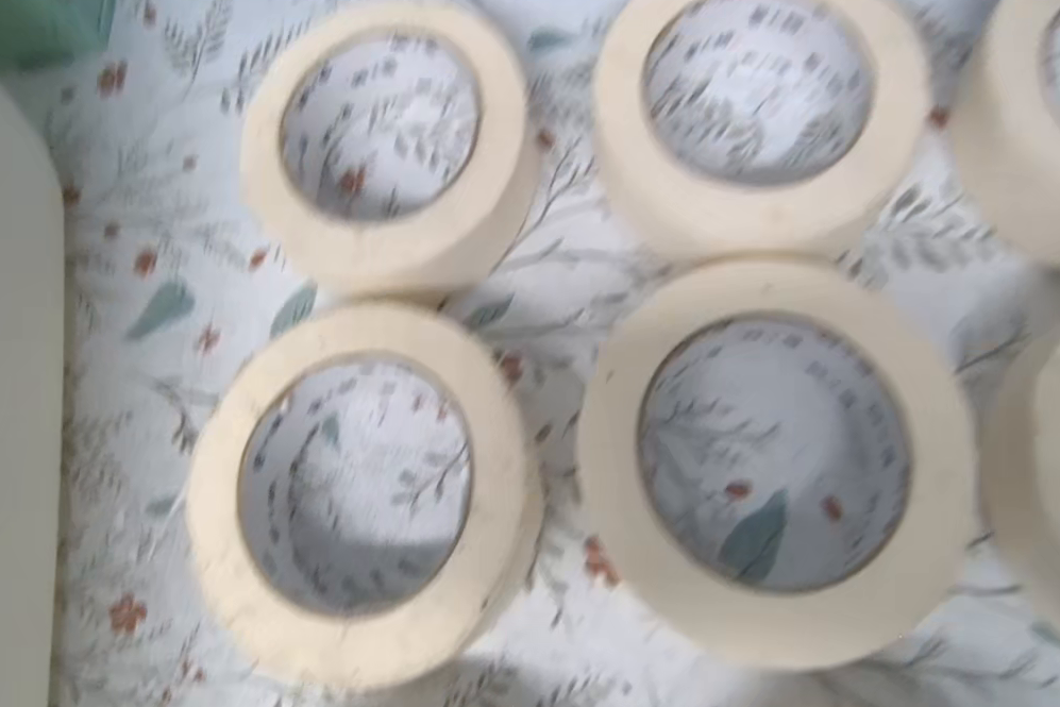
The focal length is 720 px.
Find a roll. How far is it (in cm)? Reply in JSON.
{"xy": [772, 426], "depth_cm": 25.7}
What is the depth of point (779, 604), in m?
0.206
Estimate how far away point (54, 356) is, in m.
0.279
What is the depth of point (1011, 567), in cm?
22.8
